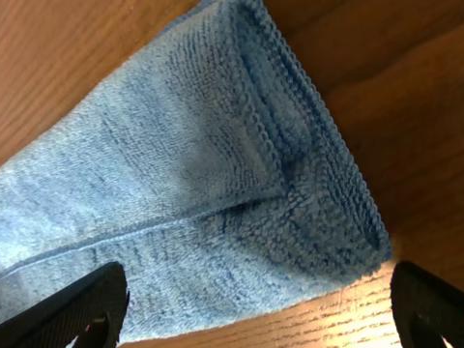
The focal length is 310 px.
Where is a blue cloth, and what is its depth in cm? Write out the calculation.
Pixel: (191, 182)
Endpoints: (87, 95), (204, 327)
Apparent span = √((204 - 87)² + (327 - 95)²) = 260 px
True span ≈ 10.3 cm
Distance = focal length · true span / apparent span = 310 · 10.3 / 260 = 12.3 cm
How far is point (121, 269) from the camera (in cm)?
9.4
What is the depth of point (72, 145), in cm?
13.1
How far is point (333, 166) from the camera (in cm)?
9.4
